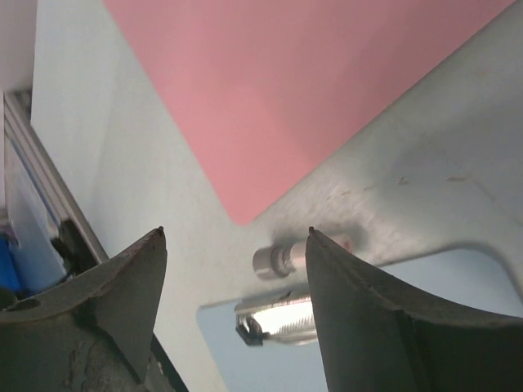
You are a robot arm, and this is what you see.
With the gripper as reference, the blue clipboard near [454, 282] sits to the right.
The side offset from the fingertips to the pen near [283, 257] works out to 25 millimeters to the right.
Looking down the gripper's axis, the fingertips are behind the pen near [283, 257] by 10 millimeters.
The z-distance from the camera to the blue clipboard near [454, 282] is 139 millimeters.
